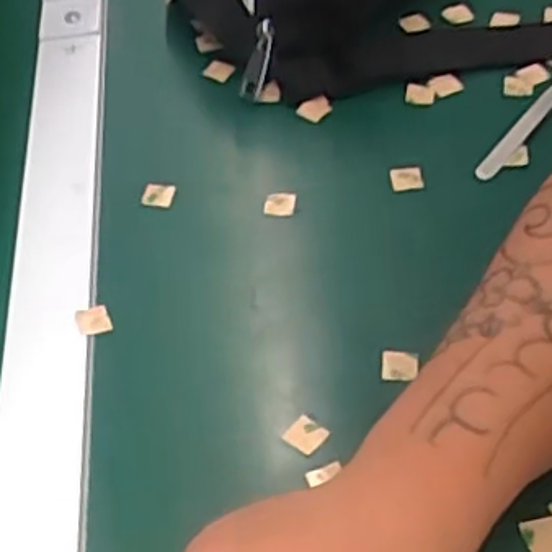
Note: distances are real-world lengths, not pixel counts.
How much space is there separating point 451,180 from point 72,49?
254 millimetres

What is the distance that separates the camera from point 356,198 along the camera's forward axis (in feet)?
1.606

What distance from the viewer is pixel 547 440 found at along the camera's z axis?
13.12 inches

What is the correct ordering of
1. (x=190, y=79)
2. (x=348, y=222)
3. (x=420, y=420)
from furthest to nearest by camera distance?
(x=190, y=79)
(x=348, y=222)
(x=420, y=420)

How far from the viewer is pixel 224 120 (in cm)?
52.9

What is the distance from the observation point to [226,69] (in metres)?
0.564

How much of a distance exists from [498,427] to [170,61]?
33.9cm

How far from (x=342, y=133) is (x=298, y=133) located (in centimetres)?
2.5

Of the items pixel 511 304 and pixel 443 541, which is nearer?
pixel 443 541

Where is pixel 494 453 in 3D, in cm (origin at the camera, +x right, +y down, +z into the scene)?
(7.6, 6.2, 31.9)

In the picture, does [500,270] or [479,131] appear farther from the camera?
[479,131]

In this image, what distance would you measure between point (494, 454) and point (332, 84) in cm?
29.0

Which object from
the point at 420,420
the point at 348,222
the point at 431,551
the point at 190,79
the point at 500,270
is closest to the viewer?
the point at 431,551

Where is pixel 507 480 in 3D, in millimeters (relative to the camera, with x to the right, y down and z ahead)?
(81, 72, 321)

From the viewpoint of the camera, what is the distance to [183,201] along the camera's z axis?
49.0cm

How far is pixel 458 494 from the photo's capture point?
1.011ft

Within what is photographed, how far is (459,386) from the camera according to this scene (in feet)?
1.108

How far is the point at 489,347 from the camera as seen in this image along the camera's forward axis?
349mm

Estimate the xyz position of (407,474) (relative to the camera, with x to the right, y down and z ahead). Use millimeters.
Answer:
(45, 69, 317)

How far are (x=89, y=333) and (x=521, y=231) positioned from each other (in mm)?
200

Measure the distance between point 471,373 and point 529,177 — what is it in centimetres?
19.1

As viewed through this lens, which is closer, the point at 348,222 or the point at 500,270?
the point at 500,270

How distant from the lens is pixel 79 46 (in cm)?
58.5
